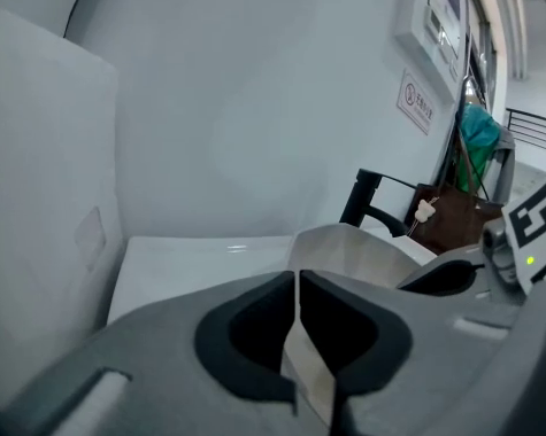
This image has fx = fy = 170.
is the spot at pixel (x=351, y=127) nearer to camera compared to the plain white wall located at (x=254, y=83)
No
